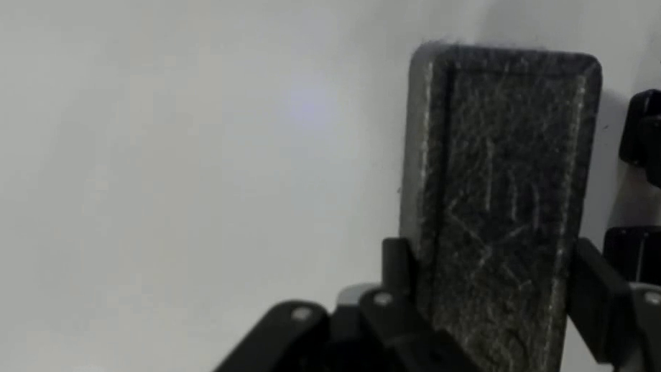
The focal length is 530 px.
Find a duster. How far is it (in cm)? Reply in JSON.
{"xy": [509, 167], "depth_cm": 15.4}
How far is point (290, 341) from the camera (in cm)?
10.6
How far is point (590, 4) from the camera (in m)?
0.21
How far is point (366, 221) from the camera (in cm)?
19.4
